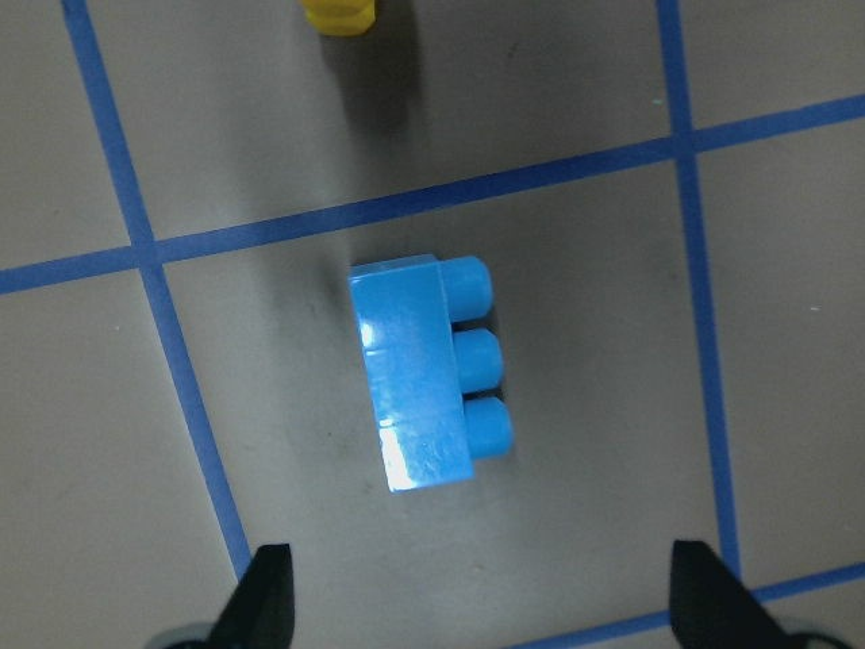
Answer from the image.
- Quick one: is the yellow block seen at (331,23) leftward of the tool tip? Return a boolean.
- True
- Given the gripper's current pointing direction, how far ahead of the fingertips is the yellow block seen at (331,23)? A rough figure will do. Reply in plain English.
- For the fingertips to be even with the yellow block seen at (331,23), the arm must advance 9 cm.
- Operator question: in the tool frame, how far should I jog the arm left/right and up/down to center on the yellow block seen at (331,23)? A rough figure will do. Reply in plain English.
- Aligning the claw with the yellow block seen at (331,23) in the gripper's own frame takes 5 cm left and 16 cm up.
